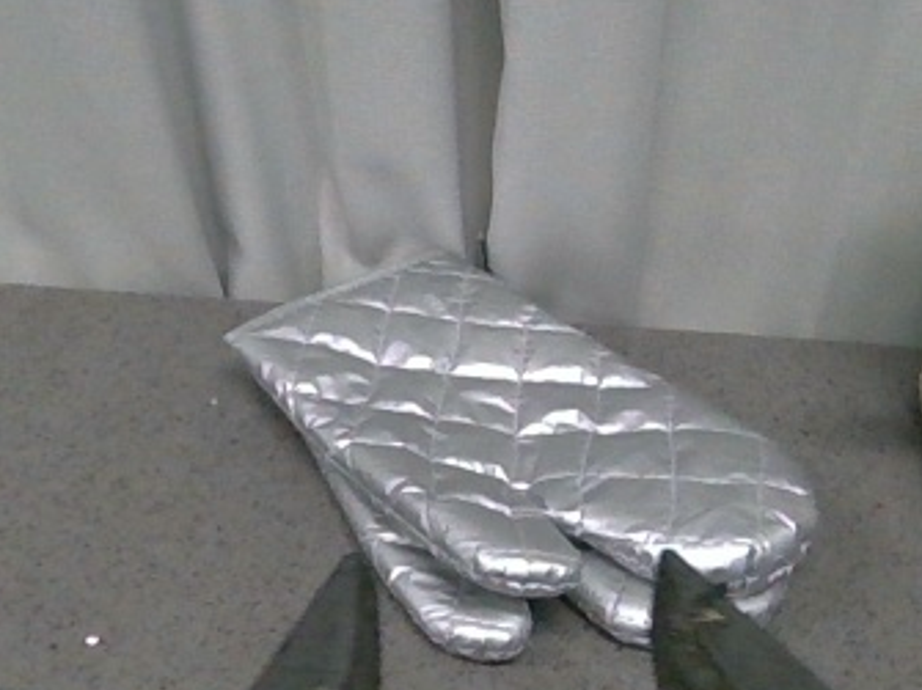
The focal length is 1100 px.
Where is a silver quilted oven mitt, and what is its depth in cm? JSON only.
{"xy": [494, 438], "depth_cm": 49.8}
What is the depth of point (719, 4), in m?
0.526
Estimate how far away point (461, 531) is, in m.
0.422
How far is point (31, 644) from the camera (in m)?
0.426
